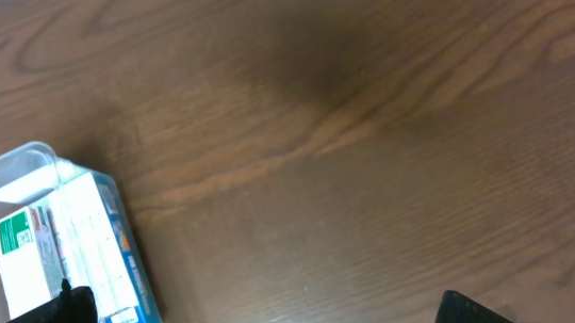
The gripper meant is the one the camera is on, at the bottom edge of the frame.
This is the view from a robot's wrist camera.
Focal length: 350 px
**Question:** How far does the hand need to go straight ahead to be even with the container located at [26, 174]? In cm, please. Round it. Digits only.
**Answer:** 21

**Question:** Please report the left/right offset of the container located at [26, 174] from the gripper. In cm, please. Round it.
**Answer:** left by 21

